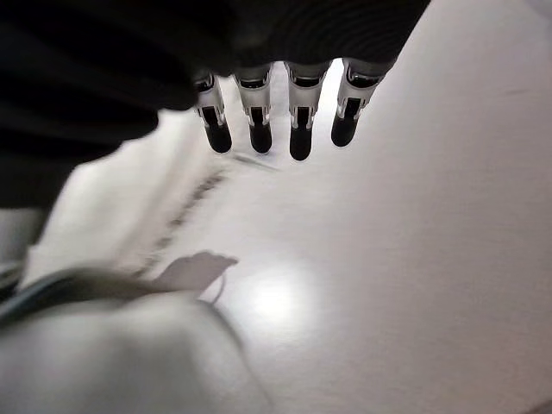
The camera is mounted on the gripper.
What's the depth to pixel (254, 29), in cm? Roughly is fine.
6cm.

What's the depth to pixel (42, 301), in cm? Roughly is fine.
24cm.

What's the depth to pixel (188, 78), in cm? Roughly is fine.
6cm.

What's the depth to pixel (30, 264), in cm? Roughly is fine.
37cm.

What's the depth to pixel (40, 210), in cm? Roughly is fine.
18cm.

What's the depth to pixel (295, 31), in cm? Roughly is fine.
6cm.

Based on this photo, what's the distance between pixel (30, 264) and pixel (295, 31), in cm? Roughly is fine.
46cm.

